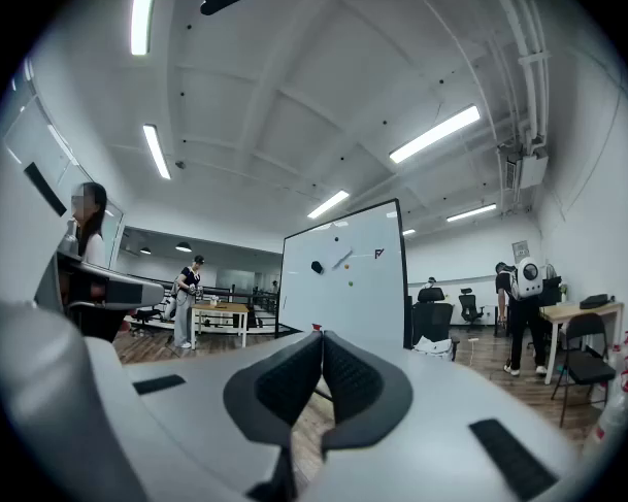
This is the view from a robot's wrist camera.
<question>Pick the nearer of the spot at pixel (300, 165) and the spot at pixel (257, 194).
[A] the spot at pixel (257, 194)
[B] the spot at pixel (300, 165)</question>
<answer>B</answer>
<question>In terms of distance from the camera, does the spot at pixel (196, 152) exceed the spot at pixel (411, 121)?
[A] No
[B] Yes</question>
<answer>B</answer>
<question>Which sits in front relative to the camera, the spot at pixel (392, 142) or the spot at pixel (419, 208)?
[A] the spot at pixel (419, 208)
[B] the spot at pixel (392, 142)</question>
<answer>B</answer>
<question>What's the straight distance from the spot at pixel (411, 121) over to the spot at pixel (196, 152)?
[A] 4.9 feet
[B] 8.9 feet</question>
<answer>B</answer>
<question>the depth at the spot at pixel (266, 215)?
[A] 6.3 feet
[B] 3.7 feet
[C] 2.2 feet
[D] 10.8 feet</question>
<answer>D</answer>
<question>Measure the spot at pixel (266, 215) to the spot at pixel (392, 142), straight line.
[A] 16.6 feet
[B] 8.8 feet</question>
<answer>B</answer>
